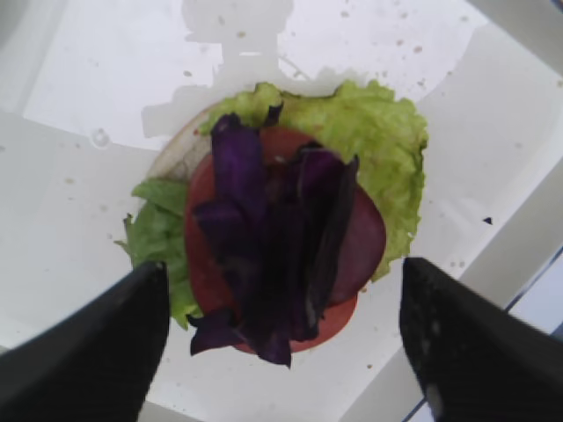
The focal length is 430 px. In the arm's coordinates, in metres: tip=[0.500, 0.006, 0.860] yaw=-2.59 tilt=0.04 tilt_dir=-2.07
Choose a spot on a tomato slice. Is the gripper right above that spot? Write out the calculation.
Tomato slice: at (348, 254)
Going straight down, the gripper lands at: (283, 266)
Offset right in the image ≈ 0.025 m
Offset up in the image ≈ -0.007 m, after correcting for the viewing angle (in raw pixels, the point is above the landing spot)
Image right, in the arm's axes = (cos(yaw), sin(yaw)) = (cos(-2.59), sin(-2.59)) = (-0.852, -0.524)
Image up, in the arm's axes = (-sin(yaw), cos(yaw)) = (0.524, -0.852)
Move = offset right × image right + offset up × image up = 0.025 × (-0.852, -0.524) + (-0.007) × (0.524, -0.852) = (-0.025, -0.007) m
Goal = tip + move = (0.500, 0.006) + (-0.025, -0.007) = (0.475, -0.001) m
Length of the move = √((-0.025)² + (-0.007)²) = 0.026 m
Lined up (within 0.02 m)? 0.026 ≥ 0.02, so no
